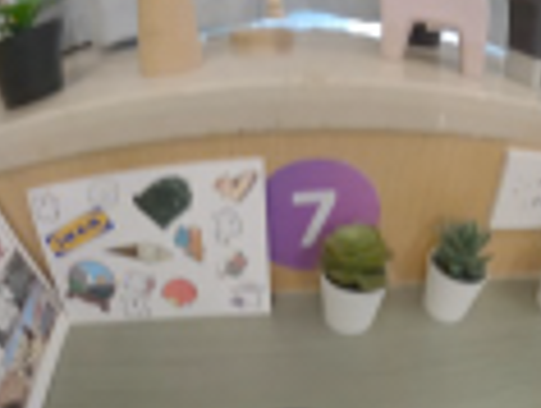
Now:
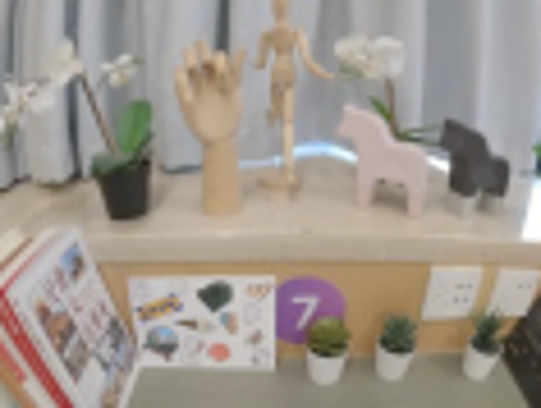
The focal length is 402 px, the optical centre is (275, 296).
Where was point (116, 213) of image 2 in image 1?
[14, 99]
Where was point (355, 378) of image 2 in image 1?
[397, 321]
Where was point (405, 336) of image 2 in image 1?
[475, 254]
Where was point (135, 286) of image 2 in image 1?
[38, 202]
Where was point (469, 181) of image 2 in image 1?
[535, 41]
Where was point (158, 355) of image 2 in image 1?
[90, 304]
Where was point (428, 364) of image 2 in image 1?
[497, 297]
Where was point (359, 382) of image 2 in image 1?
[405, 328]
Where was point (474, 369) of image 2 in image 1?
out of view
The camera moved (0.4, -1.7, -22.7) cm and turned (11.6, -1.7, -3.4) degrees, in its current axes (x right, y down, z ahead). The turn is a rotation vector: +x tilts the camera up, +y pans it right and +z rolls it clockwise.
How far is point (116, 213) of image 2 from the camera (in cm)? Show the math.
Same point in image 1: (14, 99)
Lens distortion: too large to triangulate
Depth ~ 54.7 cm
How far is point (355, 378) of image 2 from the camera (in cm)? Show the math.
Same point in image 1: (397, 321)
Lens distortion: small
Corrected for the turn = (397, 321) rotated by (-11.6, 1.7, 3.4) degrees = (411, 414)
Disparity in x = 411 - 355 = 56 px
Pixels from centre = 411 - 275 = 136 px
Depth = (focal length * move right - pixels from centre * move ahead) / disparity = (402 * 0.4 - 136 * (-22.7)) / 56 = (160.8 - (-3087.2)) / 56 = 3248 / 56 = 58.0 cm
